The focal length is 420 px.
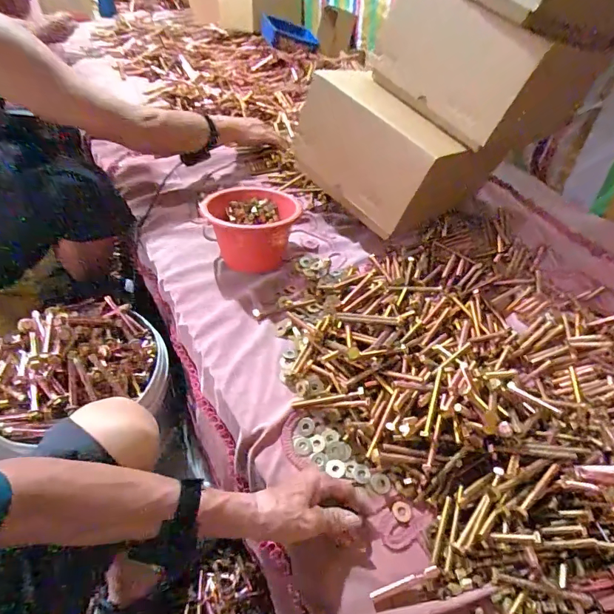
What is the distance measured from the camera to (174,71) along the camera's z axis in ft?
4.332

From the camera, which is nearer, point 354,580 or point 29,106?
point 354,580

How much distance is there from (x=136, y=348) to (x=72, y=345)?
10.2cm

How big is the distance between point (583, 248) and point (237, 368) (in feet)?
2.646

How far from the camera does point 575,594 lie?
46.4 centimetres

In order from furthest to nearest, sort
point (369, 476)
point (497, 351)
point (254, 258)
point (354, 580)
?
1. point (254, 258)
2. point (497, 351)
3. point (369, 476)
4. point (354, 580)

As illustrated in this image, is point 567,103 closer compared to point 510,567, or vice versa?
point 510,567

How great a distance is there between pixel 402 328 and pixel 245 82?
1.023 meters

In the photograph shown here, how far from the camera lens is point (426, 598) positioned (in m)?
0.462

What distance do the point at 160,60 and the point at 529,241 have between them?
119.6 cm

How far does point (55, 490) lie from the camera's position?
1.228 feet

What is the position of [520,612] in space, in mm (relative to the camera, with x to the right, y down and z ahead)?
(238, 341, 459)

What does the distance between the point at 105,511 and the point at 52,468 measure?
0.062m

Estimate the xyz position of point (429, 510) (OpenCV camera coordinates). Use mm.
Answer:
(156, 260, 529)

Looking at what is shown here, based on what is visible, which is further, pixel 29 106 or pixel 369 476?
pixel 29 106

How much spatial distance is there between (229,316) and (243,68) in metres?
1.083

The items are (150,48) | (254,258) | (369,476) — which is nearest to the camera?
(369,476)

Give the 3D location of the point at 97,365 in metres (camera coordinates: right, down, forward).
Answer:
(-0.356, 0.100, 0.719)

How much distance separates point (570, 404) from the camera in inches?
23.99

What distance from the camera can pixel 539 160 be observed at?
105.1cm

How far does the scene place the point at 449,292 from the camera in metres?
0.771

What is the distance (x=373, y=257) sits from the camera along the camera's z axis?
0.843m

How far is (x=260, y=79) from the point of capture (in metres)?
1.438
